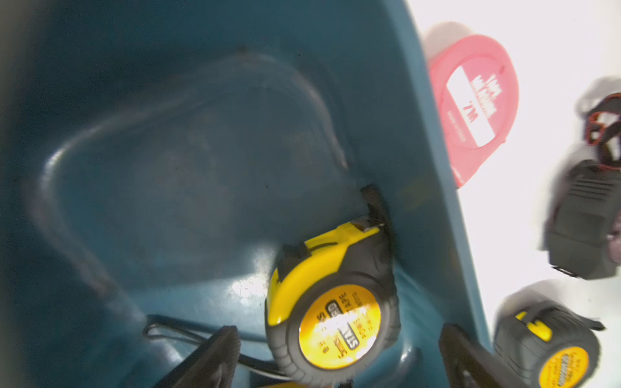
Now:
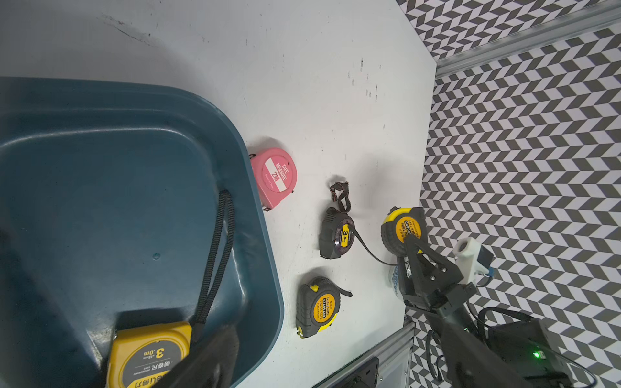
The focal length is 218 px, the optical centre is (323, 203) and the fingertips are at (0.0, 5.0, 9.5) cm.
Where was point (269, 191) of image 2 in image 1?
[456, 149]
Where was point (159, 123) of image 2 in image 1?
[231, 53]
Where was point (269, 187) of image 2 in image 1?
[456, 140]
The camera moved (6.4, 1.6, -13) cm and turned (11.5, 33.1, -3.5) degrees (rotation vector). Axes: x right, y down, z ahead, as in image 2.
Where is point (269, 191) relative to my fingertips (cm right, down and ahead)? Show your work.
In image 1: (456, 149)
Lens distortion: small
With the camera's turn undone = (456, 149) rotated by (-11.5, -33.1, 3.5) degrees = (316, 203)
Parallax in x = 316 − 269 = 47 px
Pixels from centre = 316 − 323 = -7 px
Depth = (focal length × move right − pixels from centre × move ahead) ÷ parallax = (218 × 6.4 − (-7) × (-13)) ÷ 47 = (1395.2 − 91) ÷ 47 = 1304.2 ÷ 47 = 27.7 cm
Right of the camera = (x − centre x) × depth ÷ focal length = (269 − 323) × 27.7 ÷ 218 = -6.9 cm
Down from the camera = (y − centre y) × depth ÷ focal length = (191 − 203) × 27.7 ÷ 218 = -1.5 cm
From the fingertips = (right, down, depth) − fingertips = (-6.9, -1.5, 27.7) − (0.0, 5.0, 9.5) = (-6.9, -6.5, 18.2) cm
Between the fingers? no
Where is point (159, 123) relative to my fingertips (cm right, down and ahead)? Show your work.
In image 1: (231, 53)
Lens distortion: small
With the camera's turn undone = (231, 53) rotated by (-11.5, -33.1, 3.5) degrees = (56, 40)
Parallax in x = 56 − 159 = -103 px
Pixels from centre = 56 − 323 = -267 px
Depth = (focal length × move right − pixels from centre × move ahead) ÷ parallax = (218 × 6.4 − (-267) × (-13)) ÷ (-103) = (1395.2 − 3471) ÷ (-103) = -2075.8 ÷ (-103) = 20.2 cm
Right of the camera ≈ -15.4 cm
Down from the camera ≈ -7.0 cm
From the fingertips = (right, down, depth) − fingertips = (-15.4, -7.0, 20.2) − (0.0, 5.0, 9.5) = (-15.4, -12.0, 10.7) cm
Between the fingers? no
